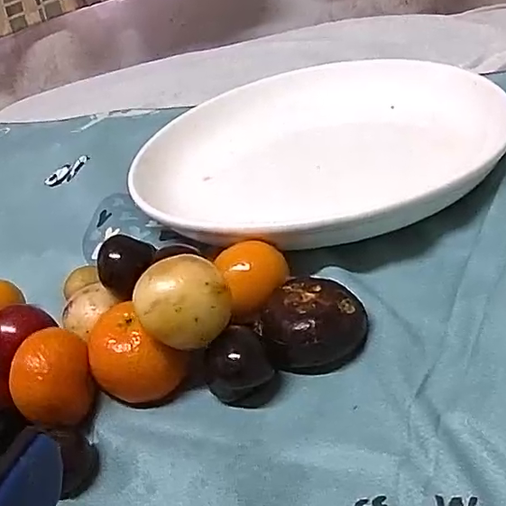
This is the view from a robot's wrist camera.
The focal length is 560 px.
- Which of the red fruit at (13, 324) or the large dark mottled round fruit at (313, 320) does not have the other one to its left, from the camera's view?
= the red fruit
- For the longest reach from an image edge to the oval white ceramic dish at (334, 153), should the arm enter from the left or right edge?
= left
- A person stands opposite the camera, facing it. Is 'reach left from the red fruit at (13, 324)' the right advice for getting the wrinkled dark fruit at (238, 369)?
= yes
